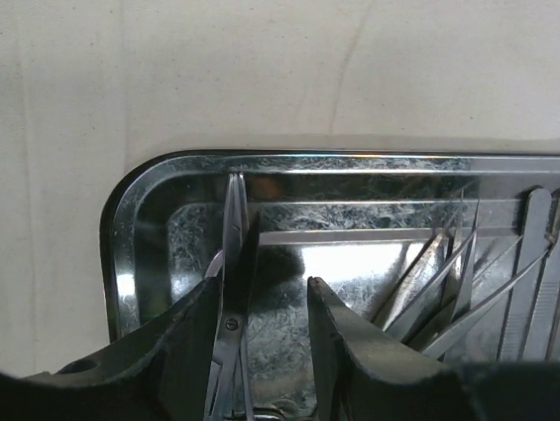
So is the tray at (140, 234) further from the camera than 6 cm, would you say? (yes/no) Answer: yes
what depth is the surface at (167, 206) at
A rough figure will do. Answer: 15 cm
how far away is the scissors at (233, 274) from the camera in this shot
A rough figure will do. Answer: 16 cm
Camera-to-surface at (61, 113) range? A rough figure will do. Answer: 14 cm
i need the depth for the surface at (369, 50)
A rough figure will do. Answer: 15 cm
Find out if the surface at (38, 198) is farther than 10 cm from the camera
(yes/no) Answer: yes
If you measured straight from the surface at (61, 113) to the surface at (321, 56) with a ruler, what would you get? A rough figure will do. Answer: 10 cm
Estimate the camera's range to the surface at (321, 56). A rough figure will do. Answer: 15 cm
